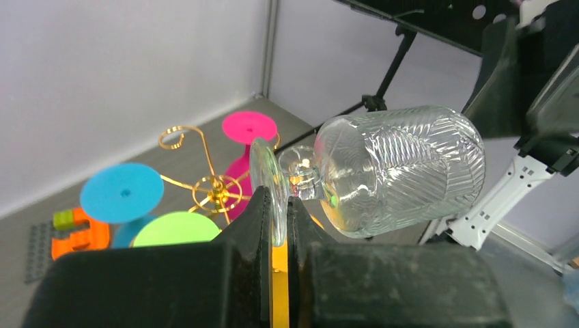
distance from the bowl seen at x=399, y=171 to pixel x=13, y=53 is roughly 68.9 cm
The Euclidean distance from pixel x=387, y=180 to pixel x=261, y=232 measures 7.0 cm.
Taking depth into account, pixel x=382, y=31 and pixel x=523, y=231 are 65.5 cm apart.
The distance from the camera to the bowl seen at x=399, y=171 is 13.6 cm.
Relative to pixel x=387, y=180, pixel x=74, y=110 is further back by 50.8 cm.
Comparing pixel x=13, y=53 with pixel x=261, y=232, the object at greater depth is pixel x=13, y=53.
